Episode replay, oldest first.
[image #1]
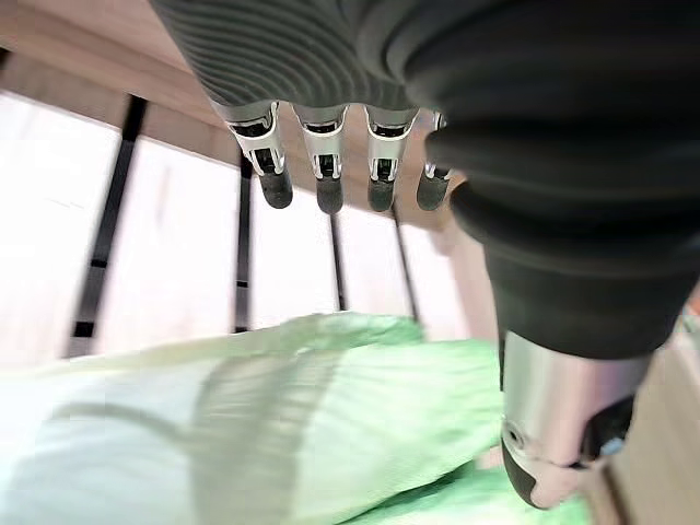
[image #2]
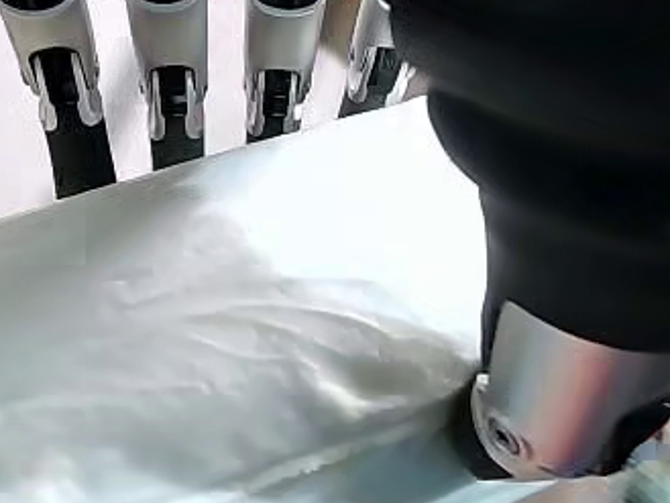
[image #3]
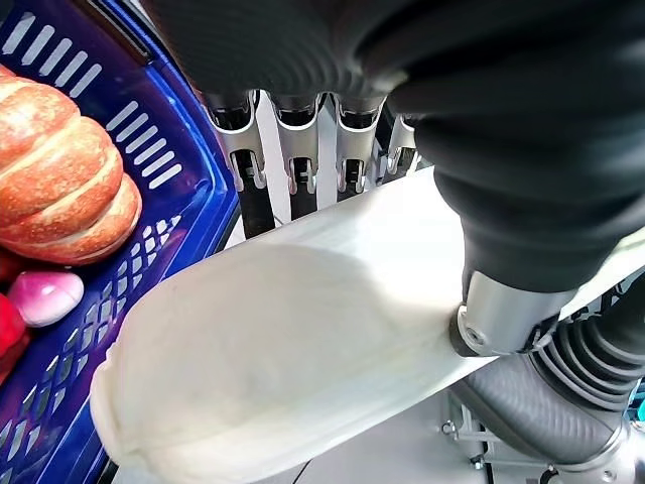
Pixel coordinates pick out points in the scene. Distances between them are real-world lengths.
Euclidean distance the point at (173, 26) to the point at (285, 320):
90mm
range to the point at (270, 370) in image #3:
112mm
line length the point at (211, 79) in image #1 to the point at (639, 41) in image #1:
84mm
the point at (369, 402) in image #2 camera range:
107mm
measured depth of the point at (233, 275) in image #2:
113mm
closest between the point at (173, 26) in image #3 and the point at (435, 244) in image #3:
The point at (173, 26) in image #3
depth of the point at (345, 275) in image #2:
117mm
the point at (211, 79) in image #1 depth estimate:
83mm
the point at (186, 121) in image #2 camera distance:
157mm
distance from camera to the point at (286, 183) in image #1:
164mm
